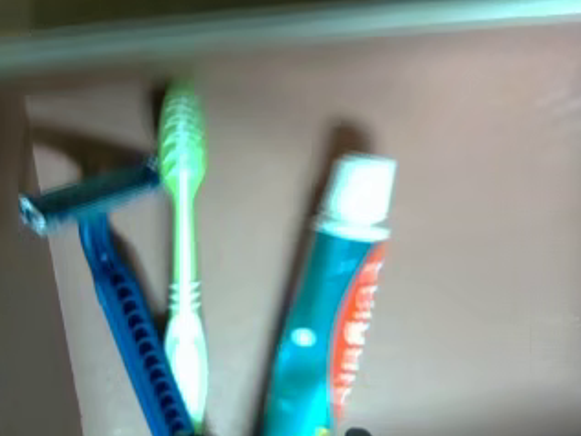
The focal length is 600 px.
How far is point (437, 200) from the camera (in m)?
0.196
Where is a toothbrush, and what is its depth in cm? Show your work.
Location: (182, 119)
Edges: (182, 81), (182, 396)
Size in pixels = 396 - 81 = 315 px
Actual size ~ 9.3 cm
Depth = focal length * actual size / size in pixels = 600 * 9.3 / 315 = 17.7 cm
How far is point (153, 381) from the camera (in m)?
0.176
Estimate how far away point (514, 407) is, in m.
0.219
